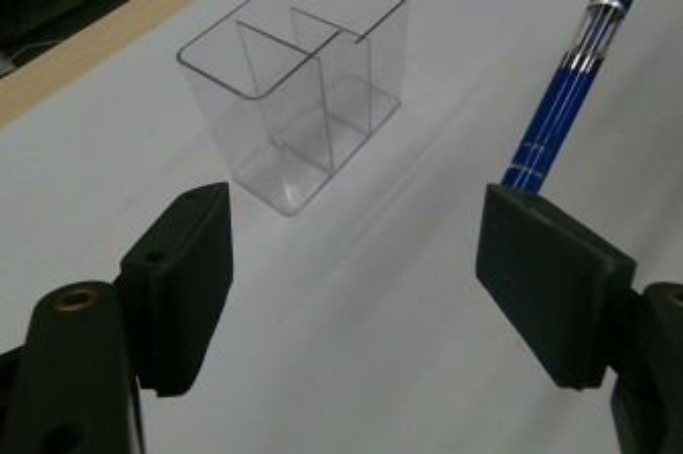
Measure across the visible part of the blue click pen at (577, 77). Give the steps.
True size ≈ 1.1 cm
Edge pixels: (559, 69), (590, 84)
Size in the image = sqrt((590 - 559)^2 + (84 - 69)^2) = 34 px
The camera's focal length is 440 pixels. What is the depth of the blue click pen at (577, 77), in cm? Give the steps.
Depth = focal length * true size / size in the image = 440 * 1.1 / 34 = 14.2 cm
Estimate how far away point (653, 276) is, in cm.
24.0
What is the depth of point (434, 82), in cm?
33.6
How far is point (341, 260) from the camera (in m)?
0.265
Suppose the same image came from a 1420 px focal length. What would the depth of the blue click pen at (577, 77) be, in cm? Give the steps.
Depth = focal length * true size / size in the image = 1420 * 1.1 / 34 = 45.9 cm
